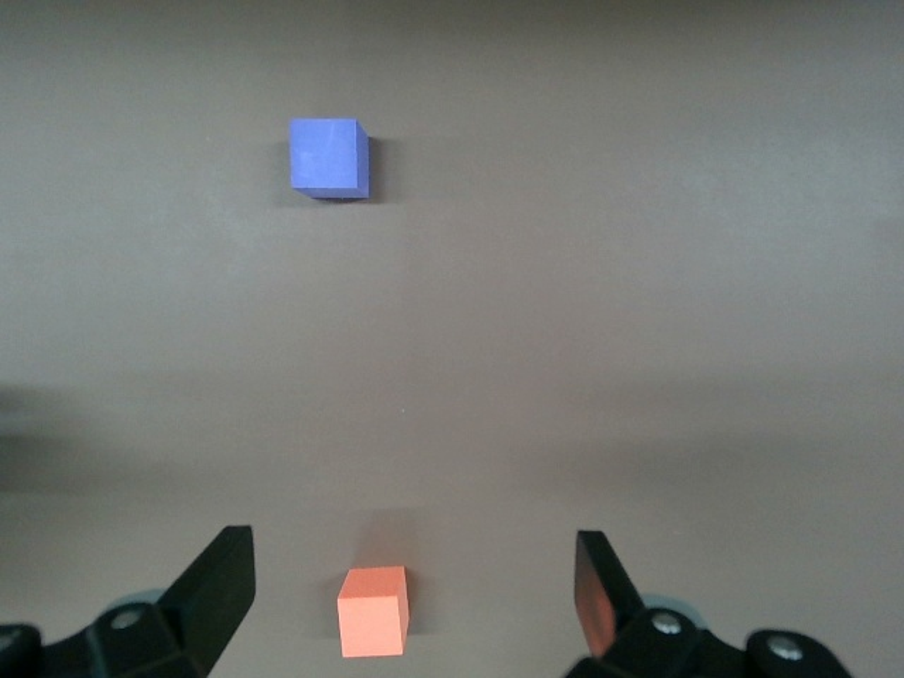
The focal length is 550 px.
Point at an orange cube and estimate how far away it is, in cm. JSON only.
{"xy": [373, 610], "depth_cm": 53.2}
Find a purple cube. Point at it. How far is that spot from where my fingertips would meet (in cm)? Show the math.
Where the fingertips would meet: pixel (419, 540), depth ~ 16.4 cm
Purple cube: pixel (329, 156), depth ~ 47.4 cm
Forward = object depth - fingertip depth = 47.4 - 16.4 = 31.0 cm
Right of the fingertips ~ -9.9 cm
Down from the fingertips ~ -22.1 cm
Total distance = sqrt(forward**2 + right**2 + down**2) = sqrt(31.0**2 + (-9.9)**2 + (-22.1)**2) = 39.3 cm
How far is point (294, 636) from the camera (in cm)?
59.5
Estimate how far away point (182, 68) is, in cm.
52.3
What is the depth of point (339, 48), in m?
0.521
